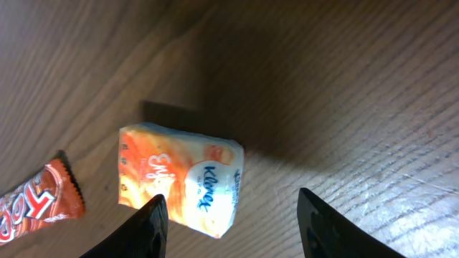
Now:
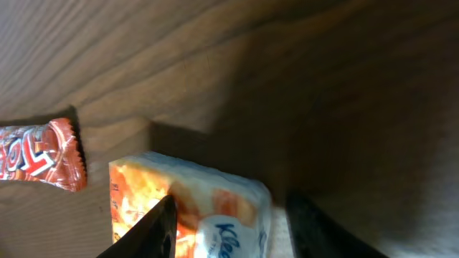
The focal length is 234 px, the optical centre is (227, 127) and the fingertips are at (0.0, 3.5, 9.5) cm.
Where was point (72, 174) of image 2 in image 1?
[72, 203]
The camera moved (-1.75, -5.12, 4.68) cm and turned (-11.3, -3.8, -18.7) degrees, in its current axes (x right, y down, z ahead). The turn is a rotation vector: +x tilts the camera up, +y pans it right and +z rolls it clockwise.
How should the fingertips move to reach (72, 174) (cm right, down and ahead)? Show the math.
In image 1: (72, 203)
Lens distortion: small
Without the rotation = (72, 203) rotated by (11.3, 3.8, 18.7) degrees = (89, 106)
Parallax in y = 106 - 174 = -68 px
Pixels from centre = 106 - 127 = -21 px
Depth = (focal length × move down - pixels from centre × move ahead) / parallax = (234 × (-5.12) - (-21) × 4.68) / (-68) = (-1198.08 - (-98.28)) / (-68) = -1099.8 / (-68) = 16.2 cm
Right of the camera ≈ -10.9 cm
Down from the camera ≈ 3.3 cm
From the fingertips = (right, down, depth) - fingertips = (-10.9, 3.3, 16.2) - (0.0, 3.5, 9.5) = (-10.9, -0.2, 6.7) cm
Would the fingertips close on that exact spot? no
